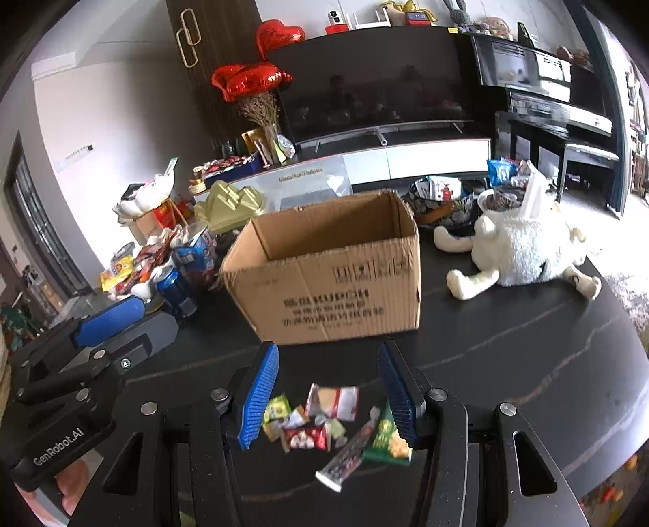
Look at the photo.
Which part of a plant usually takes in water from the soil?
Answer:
The roots usually take in water from the soil.
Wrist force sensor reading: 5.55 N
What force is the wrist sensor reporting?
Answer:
The wrist sensor is reporting 5.55 N.
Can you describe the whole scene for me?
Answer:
A dark table in a living room holds an open cardboard box, a fluffy white plush animal and a small pile of wrapped snacks, with more clutter along its far side. Behind it are a large television, a black piano and red heart-shaped balloons. Black gripper jaws with blue pads reach in from the bottom of the view.
camera to pixel [264, 439] distance pls
Give it in centimetres.
Answer:
26.3 cm
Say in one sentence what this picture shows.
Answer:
A gripper with blue-padded jaws is held over a dark table with wrapped snacks, an open cardboard box and a white plush animal on it.
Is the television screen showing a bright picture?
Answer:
No, it is dark.
How far back from the lens is the white plush sheep located at [515, 251] in centimetres?
Answer:
29.4 cm
